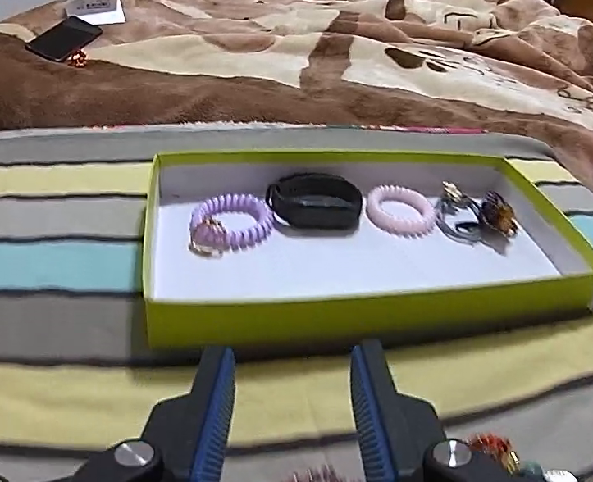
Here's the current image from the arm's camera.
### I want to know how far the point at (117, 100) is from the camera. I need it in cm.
around 63.3 cm

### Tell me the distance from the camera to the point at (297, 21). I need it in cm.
around 100.9 cm

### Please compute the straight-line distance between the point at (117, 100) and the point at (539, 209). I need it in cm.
around 53.6 cm

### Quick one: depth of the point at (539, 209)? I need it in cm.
around 35.1 cm

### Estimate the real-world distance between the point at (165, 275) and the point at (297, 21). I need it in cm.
around 87.8 cm

